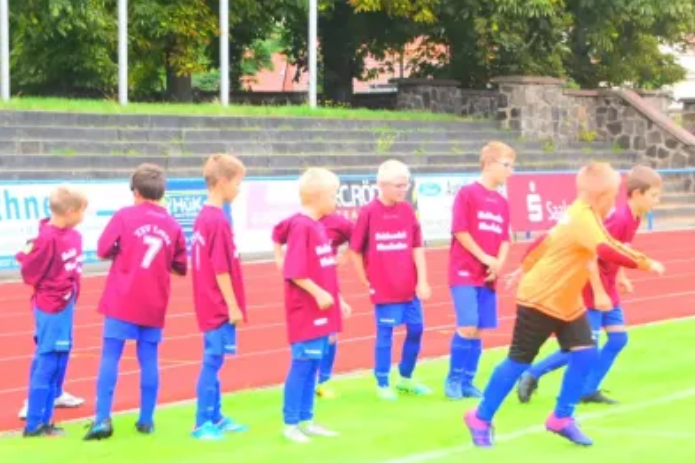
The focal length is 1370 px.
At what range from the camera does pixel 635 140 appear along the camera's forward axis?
35214 mm

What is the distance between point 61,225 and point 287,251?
1.53m

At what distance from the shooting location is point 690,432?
27.9 ft

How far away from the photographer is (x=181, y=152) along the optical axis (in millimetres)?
26493

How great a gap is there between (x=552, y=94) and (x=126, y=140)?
1288 centimetres

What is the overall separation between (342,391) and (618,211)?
8.34ft

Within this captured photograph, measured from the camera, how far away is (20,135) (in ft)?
81.5

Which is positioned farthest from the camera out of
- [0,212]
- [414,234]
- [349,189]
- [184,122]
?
[184,122]

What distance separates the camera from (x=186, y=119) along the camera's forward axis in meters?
28.3

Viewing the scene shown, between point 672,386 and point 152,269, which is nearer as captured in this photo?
point 152,269

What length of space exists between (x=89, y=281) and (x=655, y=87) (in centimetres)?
3306

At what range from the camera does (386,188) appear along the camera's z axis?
372 inches

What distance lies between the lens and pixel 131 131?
1048 inches

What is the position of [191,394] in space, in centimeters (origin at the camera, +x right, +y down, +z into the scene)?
(-120, 126, 1061)

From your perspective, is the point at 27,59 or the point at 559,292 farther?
the point at 27,59

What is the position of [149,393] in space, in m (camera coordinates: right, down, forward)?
(-1.26, 1.03, 8.73)

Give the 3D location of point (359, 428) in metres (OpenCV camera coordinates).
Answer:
(0.08, 1.27, 8.89)

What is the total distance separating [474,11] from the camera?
114 feet

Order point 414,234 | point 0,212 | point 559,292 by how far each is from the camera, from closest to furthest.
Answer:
1. point 559,292
2. point 414,234
3. point 0,212

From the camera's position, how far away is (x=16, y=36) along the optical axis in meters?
36.1

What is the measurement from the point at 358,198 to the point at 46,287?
14.8m

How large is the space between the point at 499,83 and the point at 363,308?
19.7 m

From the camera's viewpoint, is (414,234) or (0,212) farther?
(0,212)
